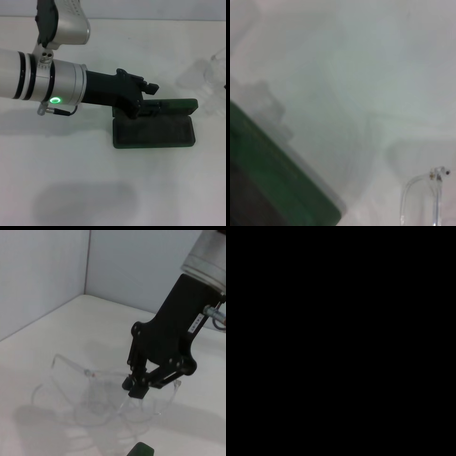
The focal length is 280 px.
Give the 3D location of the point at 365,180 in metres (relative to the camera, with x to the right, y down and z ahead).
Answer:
(0.022, 0.066, 0.281)

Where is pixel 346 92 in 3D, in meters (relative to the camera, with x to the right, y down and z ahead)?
(0.004, -0.023, 0.322)

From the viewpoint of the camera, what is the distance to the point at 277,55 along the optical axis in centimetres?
35.4

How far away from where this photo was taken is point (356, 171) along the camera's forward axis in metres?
0.28

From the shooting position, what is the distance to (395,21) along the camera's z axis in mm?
335

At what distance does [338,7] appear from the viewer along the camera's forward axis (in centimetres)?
35.3

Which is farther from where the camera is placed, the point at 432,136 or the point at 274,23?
the point at 274,23

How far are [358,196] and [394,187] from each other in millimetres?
35

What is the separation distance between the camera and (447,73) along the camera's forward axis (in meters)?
0.31

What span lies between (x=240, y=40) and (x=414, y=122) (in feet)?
0.78

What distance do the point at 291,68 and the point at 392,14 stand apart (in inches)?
5.30

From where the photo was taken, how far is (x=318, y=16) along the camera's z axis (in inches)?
14.14

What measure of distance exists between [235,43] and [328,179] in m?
0.21

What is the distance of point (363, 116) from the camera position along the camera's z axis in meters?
0.31

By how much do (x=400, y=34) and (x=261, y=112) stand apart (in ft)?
0.59

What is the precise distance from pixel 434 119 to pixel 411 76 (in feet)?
0.18

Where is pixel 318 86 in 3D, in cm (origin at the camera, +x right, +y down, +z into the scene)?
(-2.8, -3.0, 32.8)

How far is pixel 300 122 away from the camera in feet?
1.01

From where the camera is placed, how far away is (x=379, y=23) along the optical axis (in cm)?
33.8
